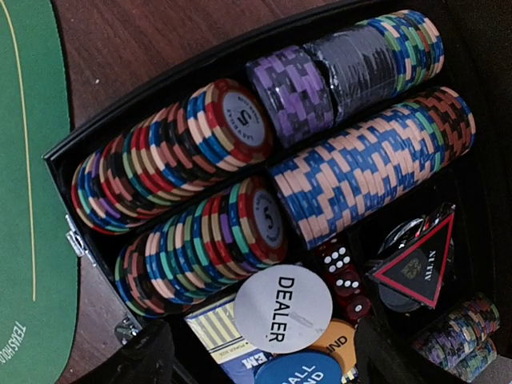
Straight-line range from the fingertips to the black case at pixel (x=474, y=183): 0.137m.
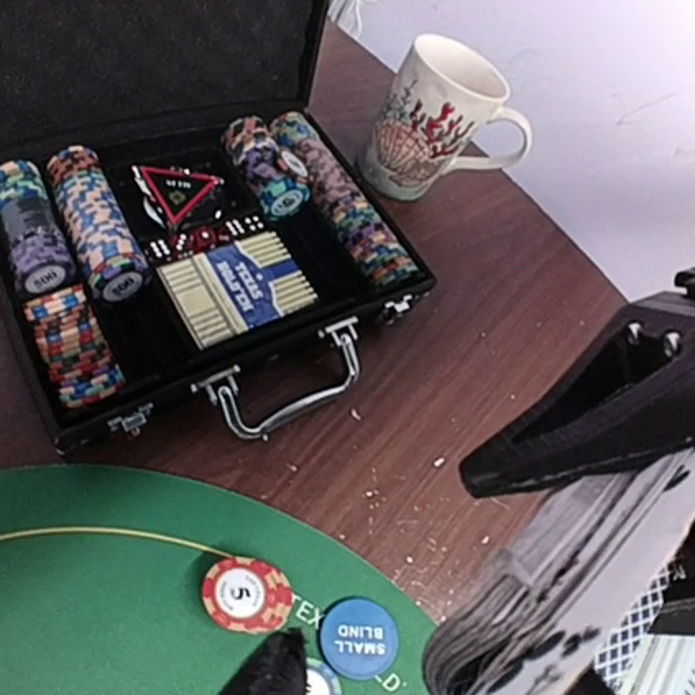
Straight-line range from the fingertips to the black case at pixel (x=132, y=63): 0.410m.
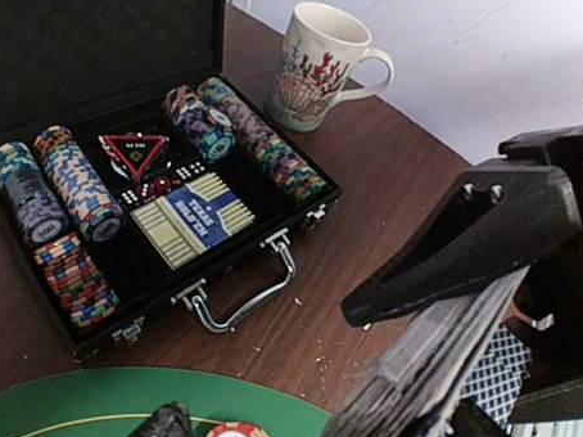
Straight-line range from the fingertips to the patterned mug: 0.398m.
